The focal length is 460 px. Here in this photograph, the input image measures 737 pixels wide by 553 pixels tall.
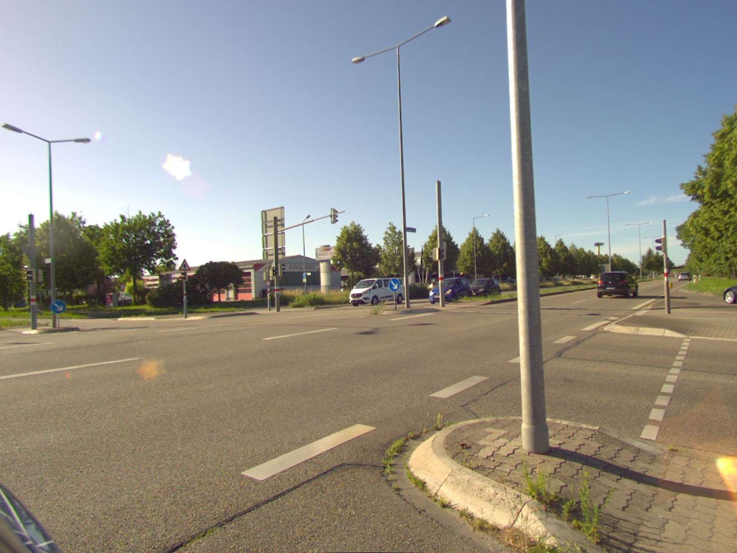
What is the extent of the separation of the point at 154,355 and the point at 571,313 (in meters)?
16.2

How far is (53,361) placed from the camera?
989 cm

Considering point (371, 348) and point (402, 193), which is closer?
point (371, 348)

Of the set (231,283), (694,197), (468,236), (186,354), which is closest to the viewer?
(186,354)

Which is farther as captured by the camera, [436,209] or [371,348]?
[436,209]

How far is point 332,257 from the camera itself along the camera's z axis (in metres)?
52.8

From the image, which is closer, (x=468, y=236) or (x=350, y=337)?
(x=350, y=337)

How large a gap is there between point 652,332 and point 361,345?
7346mm

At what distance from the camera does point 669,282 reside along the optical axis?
684 inches

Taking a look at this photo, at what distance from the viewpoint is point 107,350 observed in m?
11.3

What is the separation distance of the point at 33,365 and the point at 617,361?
1127 centimetres

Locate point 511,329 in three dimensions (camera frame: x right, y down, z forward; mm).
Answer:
(4284, 1540, 13760)

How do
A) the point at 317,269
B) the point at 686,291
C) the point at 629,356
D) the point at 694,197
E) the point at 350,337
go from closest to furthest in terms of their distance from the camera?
the point at 629,356 < the point at 350,337 < the point at 694,197 < the point at 686,291 < the point at 317,269

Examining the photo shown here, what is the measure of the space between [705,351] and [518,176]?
812cm

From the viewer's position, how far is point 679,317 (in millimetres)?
16276

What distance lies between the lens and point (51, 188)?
69.1ft

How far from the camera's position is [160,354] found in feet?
33.9

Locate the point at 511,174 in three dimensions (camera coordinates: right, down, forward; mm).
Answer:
(1082, -745, 3462)

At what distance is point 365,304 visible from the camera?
32652 mm

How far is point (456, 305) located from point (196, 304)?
1231 inches

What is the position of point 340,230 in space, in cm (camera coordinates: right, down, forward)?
(-307, -488, 5040)

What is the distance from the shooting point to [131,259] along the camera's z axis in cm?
4935

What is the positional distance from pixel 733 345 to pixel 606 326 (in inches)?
162
